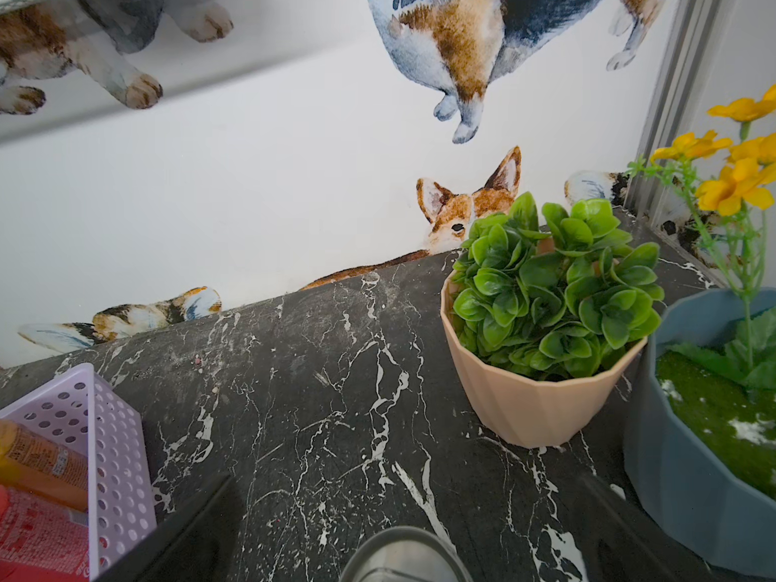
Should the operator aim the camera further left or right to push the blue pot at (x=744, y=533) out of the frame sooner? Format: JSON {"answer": "left"}
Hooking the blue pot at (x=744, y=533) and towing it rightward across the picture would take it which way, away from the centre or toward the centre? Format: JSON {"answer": "away from the centre"}
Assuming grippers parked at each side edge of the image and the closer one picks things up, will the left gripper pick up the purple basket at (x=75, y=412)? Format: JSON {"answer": "yes"}
